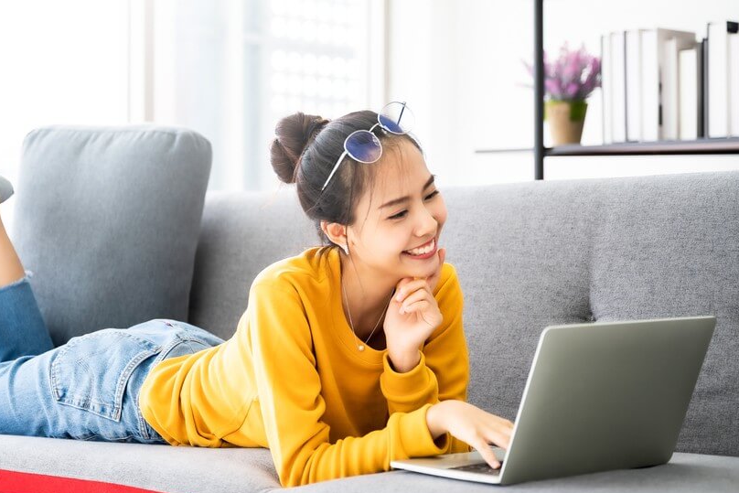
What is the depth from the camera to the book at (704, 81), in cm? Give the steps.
Edges: (704, 37), (703, 137)
Real size across the view: about 26.0 cm
Apparent size = sqrt((704 - 703)^2 + (137 - 37)^2) = 100 px
Focal length: about 930 px
Distance = focal length * real size / apparent size = 930 * 26.0 / 100 = 241.8 cm
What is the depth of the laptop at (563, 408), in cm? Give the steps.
Edges: (392, 463), (682, 424)
Real size across the view: about 35.3 cm
Apparent size = sqrt((682 - 392)^2 + (463 - 424)^2) = 293 px
Distance = focal length * real size / apparent size = 930 * 35.3 / 293 = 112.0 cm
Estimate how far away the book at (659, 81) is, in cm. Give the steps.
Edges: (669, 28), (666, 139)
Real size across the view: about 29.4 cm
Apparent size = sqrt((669 - 666)^2 + (139 - 28)^2) = 111 px
Distance = focal length * real size / apparent size = 930 * 29.4 / 111 = 246.3 cm
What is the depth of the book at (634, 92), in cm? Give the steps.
Edges: (632, 29), (633, 141)
Real size across the view: about 30.4 cm
Apparent size = sqrt((633 - 632)^2 + (141 - 29)^2) = 112 px
Distance = focal length * real size / apparent size = 930 * 30.4 / 112 = 252.4 cm
